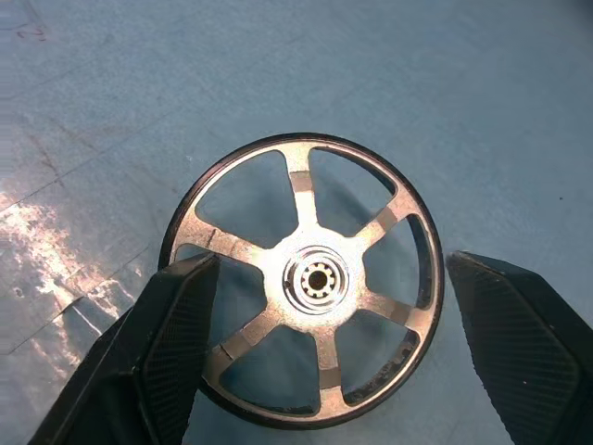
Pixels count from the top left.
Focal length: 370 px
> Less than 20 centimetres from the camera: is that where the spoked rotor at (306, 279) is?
yep
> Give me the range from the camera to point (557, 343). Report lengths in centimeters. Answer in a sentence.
Point (557, 343) lies at roughly 6.1 centimetres from the camera.
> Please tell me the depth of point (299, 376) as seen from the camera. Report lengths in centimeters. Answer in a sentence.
The image puts point (299, 376) at a depth of 11.9 centimetres.
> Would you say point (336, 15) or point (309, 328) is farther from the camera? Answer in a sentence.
Comparing point (336, 15) with point (309, 328), the object at greater depth is point (336, 15).
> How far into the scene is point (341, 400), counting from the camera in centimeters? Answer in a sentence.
In this image, the depth of point (341, 400) is roughly 9.4 centimetres.
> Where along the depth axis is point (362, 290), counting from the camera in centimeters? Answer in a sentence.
In this image, the depth of point (362, 290) is roughly 9.7 centimetres.
